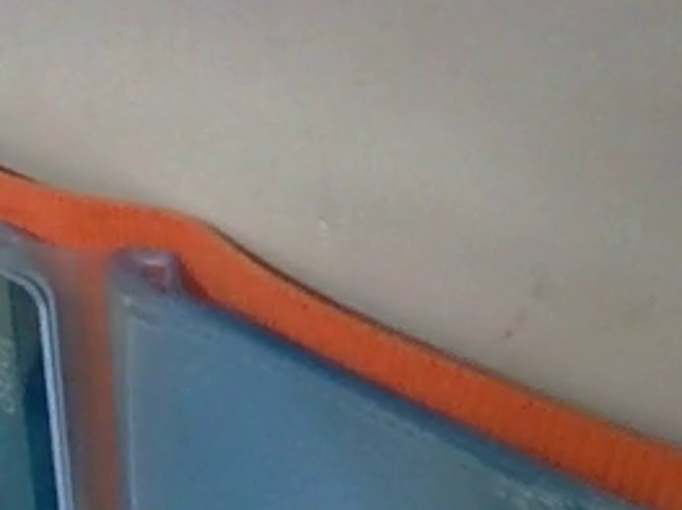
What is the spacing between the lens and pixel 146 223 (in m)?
0.122

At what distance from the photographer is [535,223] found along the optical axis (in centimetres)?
8.8

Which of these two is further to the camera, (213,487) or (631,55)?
(213,487)

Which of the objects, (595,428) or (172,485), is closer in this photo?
(595,428)

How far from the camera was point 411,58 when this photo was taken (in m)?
0.093

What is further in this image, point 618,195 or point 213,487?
point 213,487

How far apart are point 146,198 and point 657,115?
68mm

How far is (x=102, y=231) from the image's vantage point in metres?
0.126

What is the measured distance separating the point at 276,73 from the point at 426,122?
0.063ft

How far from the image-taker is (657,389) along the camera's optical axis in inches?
3.34

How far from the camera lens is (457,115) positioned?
9.1 cm

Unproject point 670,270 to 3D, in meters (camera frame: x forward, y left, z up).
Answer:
(0.081, -0.027, -0.001)

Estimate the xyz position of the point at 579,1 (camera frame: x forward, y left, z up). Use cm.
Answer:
(8.0, -1.9, 2.0)

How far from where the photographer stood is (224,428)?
0.370 feet

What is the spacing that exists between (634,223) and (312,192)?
0.036 m

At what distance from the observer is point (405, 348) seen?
0.099 metres

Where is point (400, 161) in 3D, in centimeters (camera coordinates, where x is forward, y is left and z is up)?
(9.7, -0.6, 0.9)

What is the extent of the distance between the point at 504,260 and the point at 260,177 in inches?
1.23

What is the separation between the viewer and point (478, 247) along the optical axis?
9.3cm

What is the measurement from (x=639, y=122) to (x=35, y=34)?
82 millimetres
